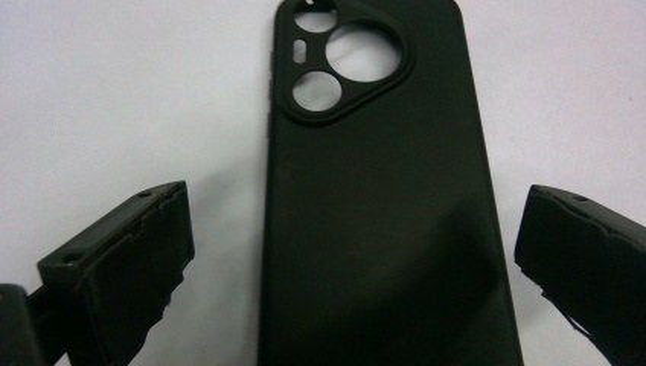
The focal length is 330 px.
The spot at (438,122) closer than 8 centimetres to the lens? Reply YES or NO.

NO

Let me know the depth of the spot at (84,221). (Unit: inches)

4.5 inches

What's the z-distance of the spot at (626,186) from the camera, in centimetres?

11.7 centimetres

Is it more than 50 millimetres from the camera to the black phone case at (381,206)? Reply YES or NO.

YES

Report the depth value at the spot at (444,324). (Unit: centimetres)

9.8 centimetres

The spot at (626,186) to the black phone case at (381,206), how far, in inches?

3.6 inches

